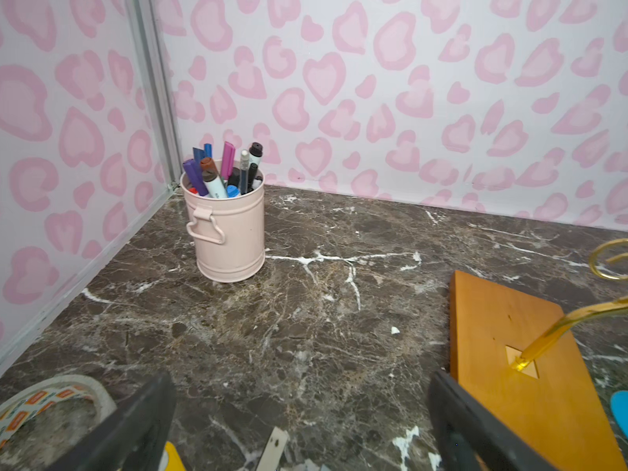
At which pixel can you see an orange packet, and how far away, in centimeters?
I don't see the orange packet anywhere in the frame.
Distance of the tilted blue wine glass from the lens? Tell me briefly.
I don't see the tilted blue wine glass anywhere in the frame.
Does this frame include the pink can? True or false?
True
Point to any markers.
<214, 183>
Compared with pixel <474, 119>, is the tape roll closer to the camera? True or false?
True
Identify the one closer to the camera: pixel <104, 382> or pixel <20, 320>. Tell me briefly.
Closer: pixel <104, 382>
